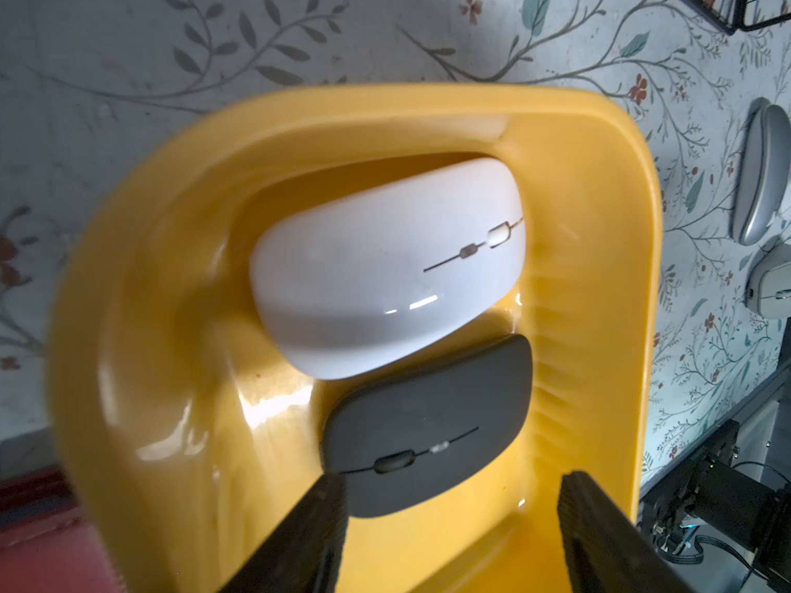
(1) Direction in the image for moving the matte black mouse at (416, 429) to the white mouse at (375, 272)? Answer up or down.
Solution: up
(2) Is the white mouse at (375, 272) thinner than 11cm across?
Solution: yes
